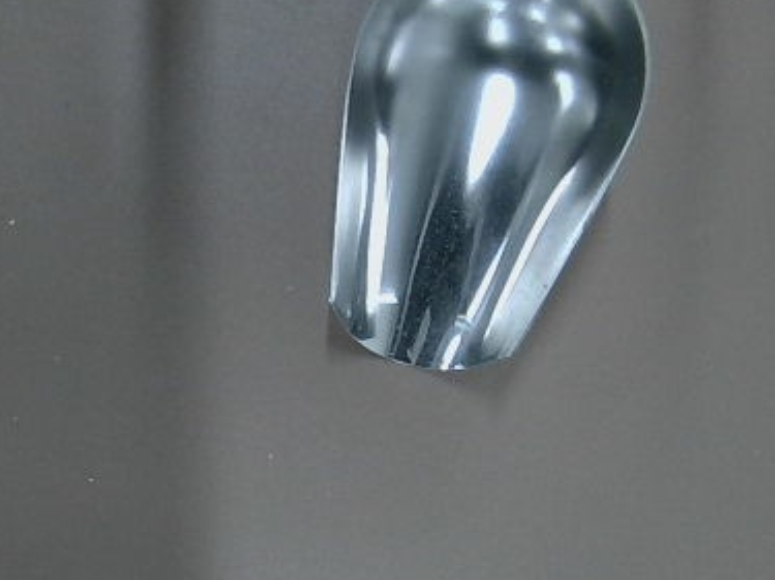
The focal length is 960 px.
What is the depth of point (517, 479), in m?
0.36
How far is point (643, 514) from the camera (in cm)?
35.5
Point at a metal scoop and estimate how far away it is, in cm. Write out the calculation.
Pixel: (494, 98)
Edge pixels: (346, 123), (615, 164)
Size in the image = sqrt((615 - 346)^2 + (164 - 123)^2) = 272 px
Physical size ≈ 9.2 cm
Distance = focal length * physical size / size in the image = 960 * 9.2 / 272 = 32.5 cm
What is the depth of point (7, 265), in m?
0.37
